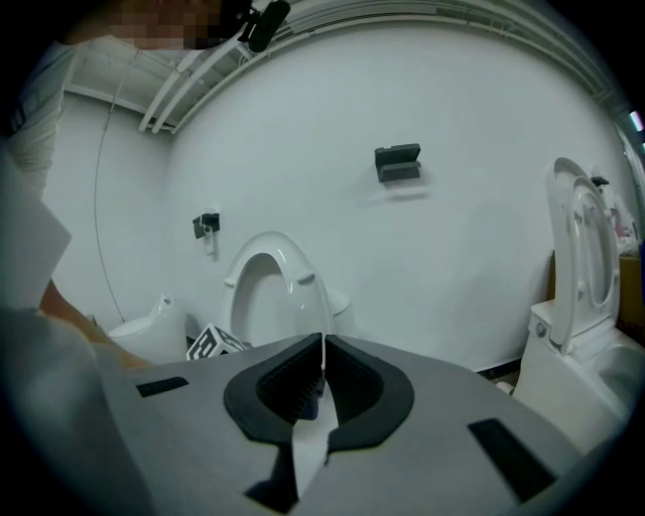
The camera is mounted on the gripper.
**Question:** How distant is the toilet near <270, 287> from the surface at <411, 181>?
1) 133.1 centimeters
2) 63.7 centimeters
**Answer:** 2

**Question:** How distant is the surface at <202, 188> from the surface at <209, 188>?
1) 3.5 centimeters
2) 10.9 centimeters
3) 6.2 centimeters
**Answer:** 2

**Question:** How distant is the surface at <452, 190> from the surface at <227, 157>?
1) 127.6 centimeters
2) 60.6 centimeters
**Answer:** 1

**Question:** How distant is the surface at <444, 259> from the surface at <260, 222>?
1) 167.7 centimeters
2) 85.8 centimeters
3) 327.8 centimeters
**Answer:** 2

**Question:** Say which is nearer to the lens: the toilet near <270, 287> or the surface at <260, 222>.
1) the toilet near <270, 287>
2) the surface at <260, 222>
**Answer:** 1

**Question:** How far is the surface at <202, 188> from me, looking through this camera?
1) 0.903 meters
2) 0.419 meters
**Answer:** 1

